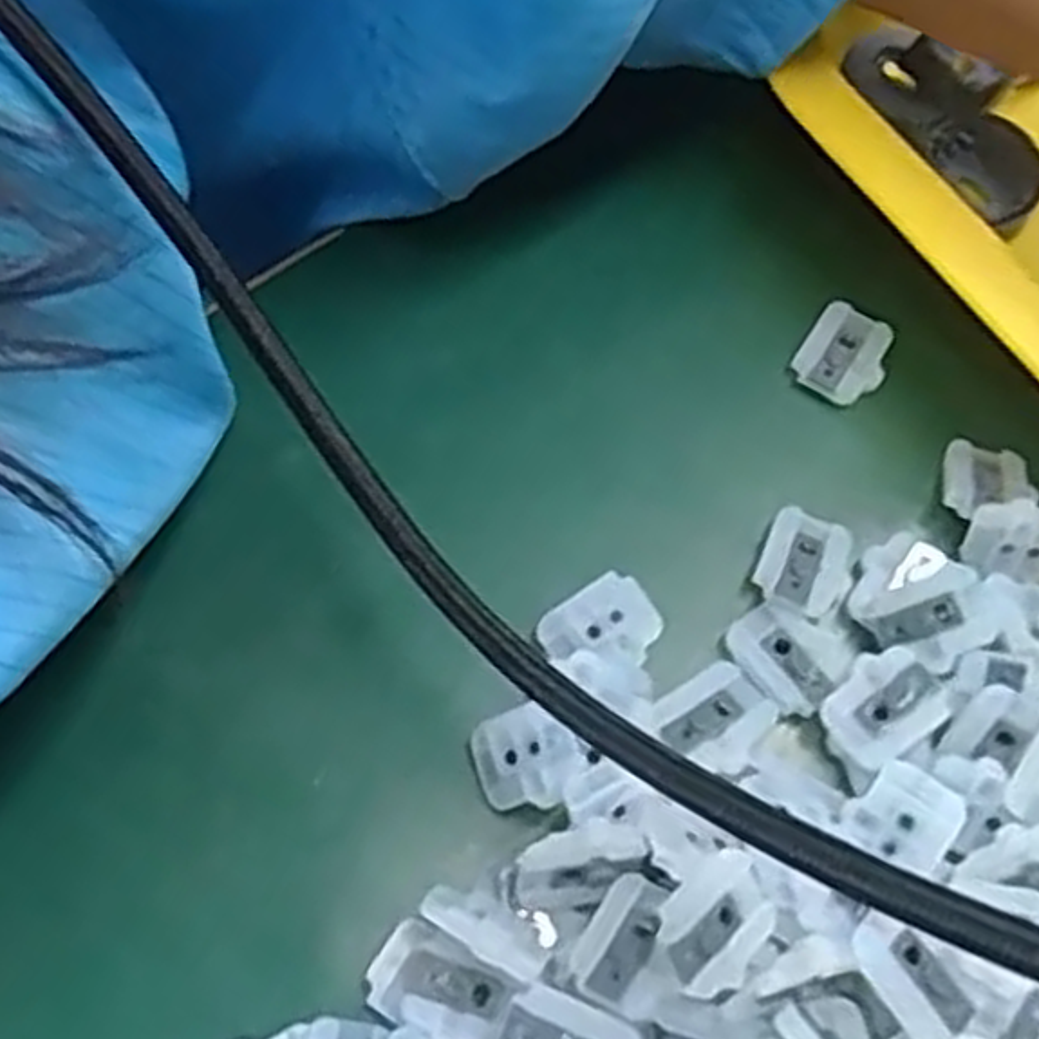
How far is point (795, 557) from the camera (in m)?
0.25
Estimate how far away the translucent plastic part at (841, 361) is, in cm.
27.5
